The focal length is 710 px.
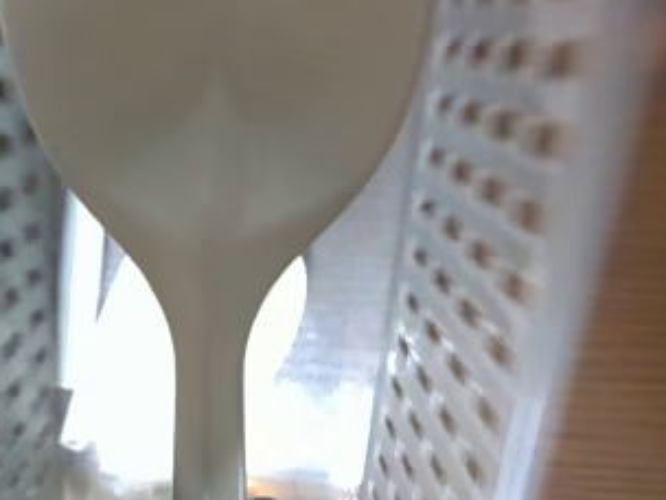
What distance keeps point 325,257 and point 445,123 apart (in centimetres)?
4.9

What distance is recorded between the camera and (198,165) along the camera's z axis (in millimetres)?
76

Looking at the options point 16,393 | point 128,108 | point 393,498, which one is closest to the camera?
point 128,108

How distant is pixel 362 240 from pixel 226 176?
0.450 feet

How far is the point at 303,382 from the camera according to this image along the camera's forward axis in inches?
8.89

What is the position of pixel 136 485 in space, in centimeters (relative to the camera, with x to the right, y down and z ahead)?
(-6.5, 7.9, 22.6)

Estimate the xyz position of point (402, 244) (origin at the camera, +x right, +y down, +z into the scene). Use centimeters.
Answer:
(1.9, -0.1, 21.6)

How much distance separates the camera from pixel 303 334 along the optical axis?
22.0 centimetres

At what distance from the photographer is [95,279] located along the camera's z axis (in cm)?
20.1

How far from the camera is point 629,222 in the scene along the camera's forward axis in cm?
22.2

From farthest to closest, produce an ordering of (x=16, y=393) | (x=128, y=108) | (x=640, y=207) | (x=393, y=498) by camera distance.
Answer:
(x=393, y=498)
(x=640, y=207)
(x=16, y=393)
(x=128, y=108)

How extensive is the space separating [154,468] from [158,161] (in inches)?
6.89

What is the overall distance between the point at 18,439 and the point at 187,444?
11.8 cm

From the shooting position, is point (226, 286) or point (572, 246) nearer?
point (226, 286)

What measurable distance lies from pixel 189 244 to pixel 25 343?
0.409 feet

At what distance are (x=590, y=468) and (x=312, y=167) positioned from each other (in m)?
0.204

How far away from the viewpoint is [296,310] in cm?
21.6

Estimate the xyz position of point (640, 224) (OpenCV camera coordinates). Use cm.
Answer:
(8.5, -0.6, 22.2)

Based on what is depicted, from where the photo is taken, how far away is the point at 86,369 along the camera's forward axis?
0.210m

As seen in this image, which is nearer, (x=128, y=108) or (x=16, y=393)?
(x=128, y=108)

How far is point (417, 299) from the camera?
21.9 cm

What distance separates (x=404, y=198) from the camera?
21.1 cm

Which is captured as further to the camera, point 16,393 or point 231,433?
point 16,393
